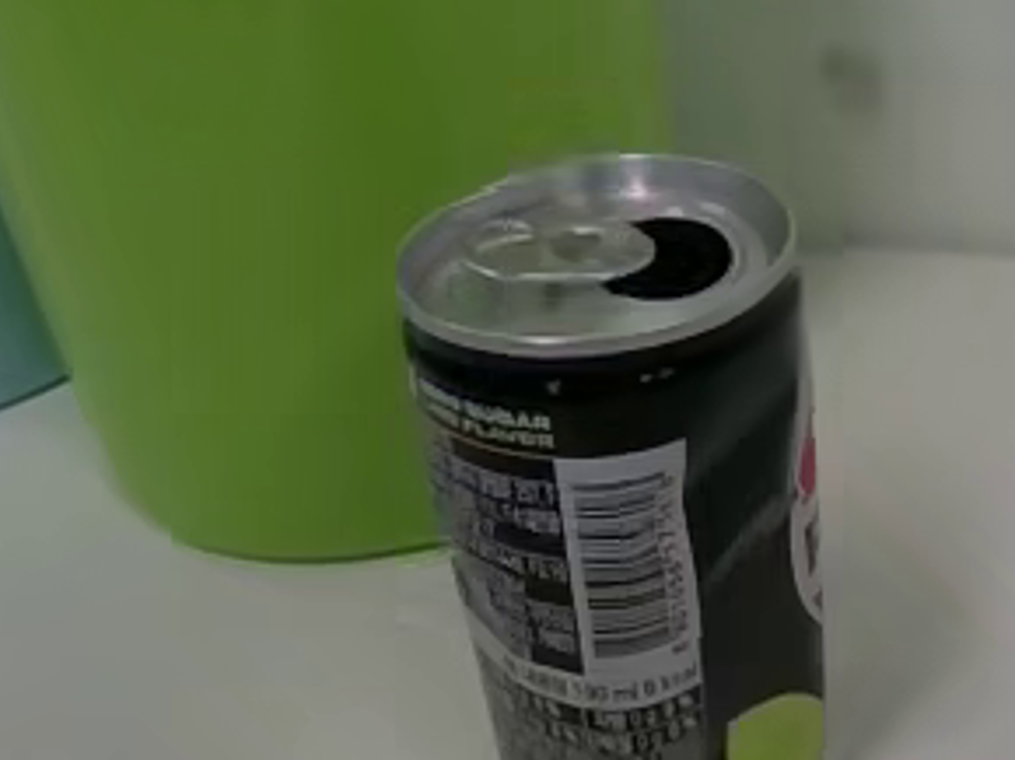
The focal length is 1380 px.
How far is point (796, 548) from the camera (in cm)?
19.0
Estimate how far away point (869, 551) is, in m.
0.28
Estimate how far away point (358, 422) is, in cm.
27.8
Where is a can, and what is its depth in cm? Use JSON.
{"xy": [617, 418], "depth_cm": 16.0}
